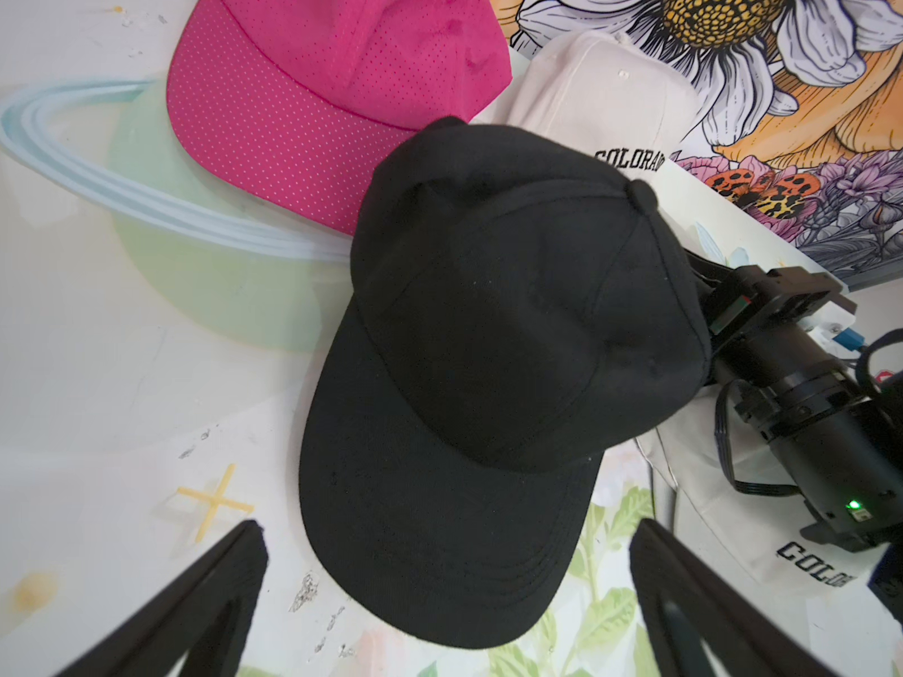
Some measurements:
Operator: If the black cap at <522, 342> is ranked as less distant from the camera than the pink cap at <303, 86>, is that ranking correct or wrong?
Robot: Correct
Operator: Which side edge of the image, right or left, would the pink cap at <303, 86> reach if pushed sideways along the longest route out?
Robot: Right
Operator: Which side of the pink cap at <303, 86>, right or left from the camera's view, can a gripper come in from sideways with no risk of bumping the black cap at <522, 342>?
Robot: Left
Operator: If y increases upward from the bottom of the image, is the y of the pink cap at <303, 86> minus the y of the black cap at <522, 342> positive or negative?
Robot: Positive
